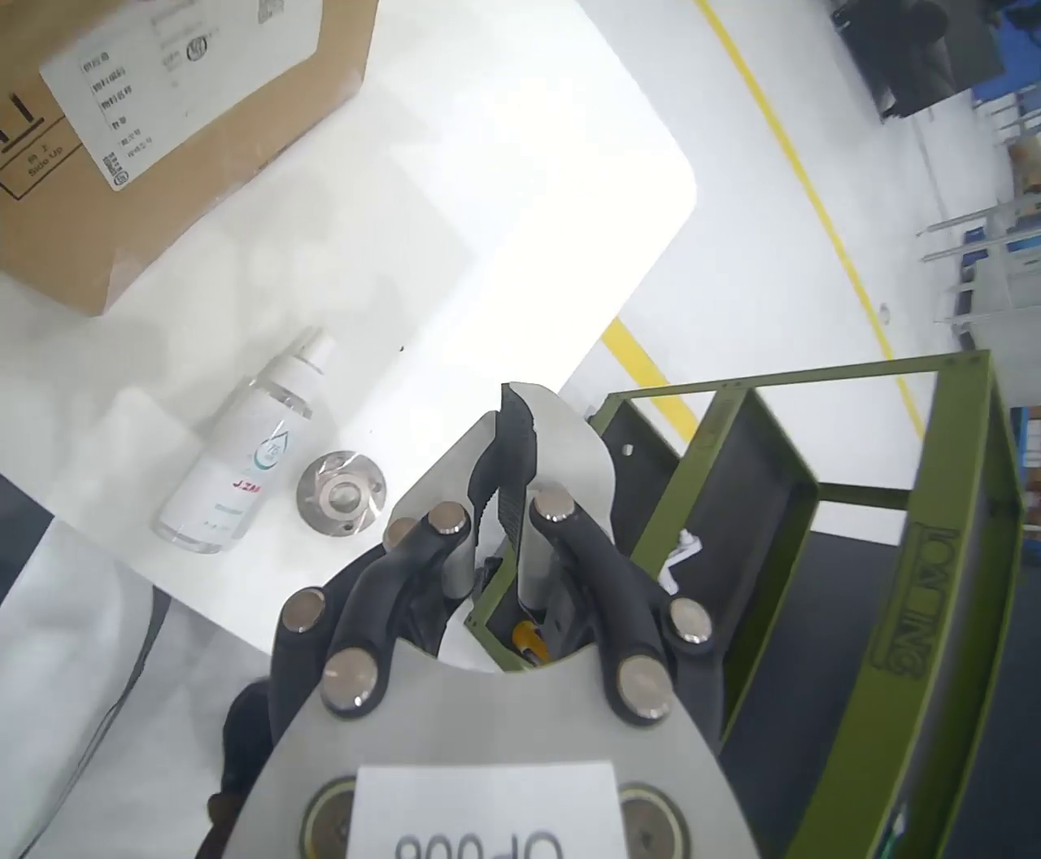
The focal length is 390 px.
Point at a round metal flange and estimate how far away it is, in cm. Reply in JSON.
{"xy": [342, 494], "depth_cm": 25.3}
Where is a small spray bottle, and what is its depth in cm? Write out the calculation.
Location: (242, 456)
Edges: (184, 548), (326, 332)
Span in the image = √((326 − 184)² + (548 − 332)²) = 258 px
True span ≈ 14.1 cm
Depth = focal length × true span / span in the image = 390 × 14.1 / 258 = 21.3 cm
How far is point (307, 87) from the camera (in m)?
0.222
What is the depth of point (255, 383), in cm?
23.1
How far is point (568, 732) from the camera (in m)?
0.053
